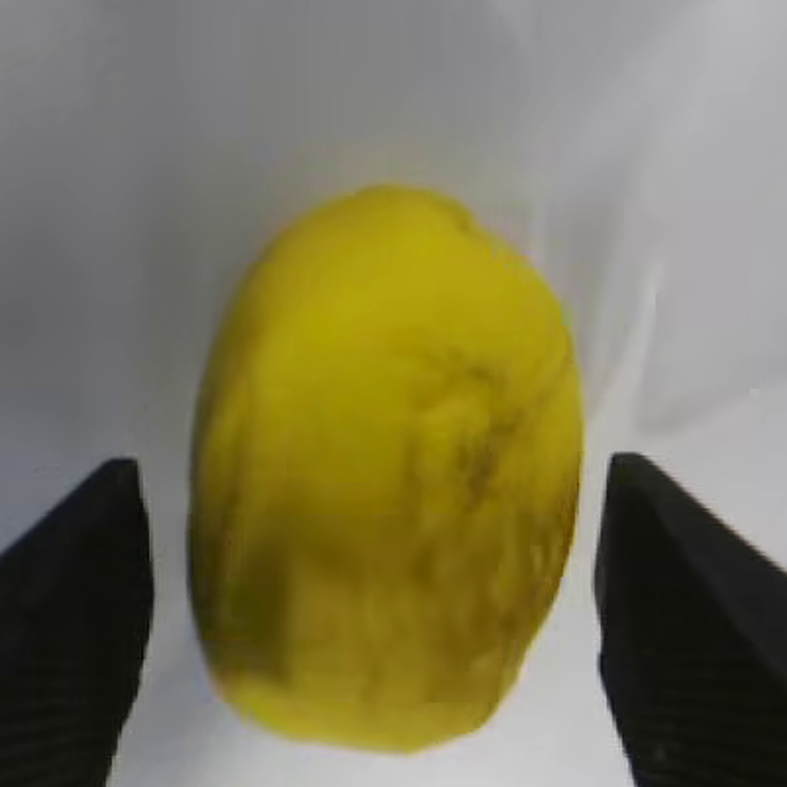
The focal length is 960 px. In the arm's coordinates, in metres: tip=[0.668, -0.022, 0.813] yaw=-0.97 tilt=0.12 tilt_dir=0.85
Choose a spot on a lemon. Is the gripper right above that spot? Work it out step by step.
Lemon: at (383, 464)
Where the gripper would land: (367, 523)
Offset right in the picture ≈ 0.002 m
Offset up in the picture ≈ 0.017 m
Picture right, in the arm's axes = (cos(yaw), sin(yaw)) = (cos(-0.97), sin(-0.97)) = (0.565, -0.825)
Picture up, in the arm's axes = (-sin(yaw), cos(yaw)) = (0.825, 0.565)
Move = offset right * picture right + offset up * picture up = 0.002 * (0.565, -0.825) + 0.017 * (0.825, 0.565) = (0.015, 0.008) m
Target = tip + move = (0.668, -0.022) + (0.015, 0.008) = (0.683, -0.014) m
Length of the move = sqrt(0.015^2 + 0.008^2) = 0.017 m
Lined up (within 0.02 m)? 0.017 < 0.02, so yes
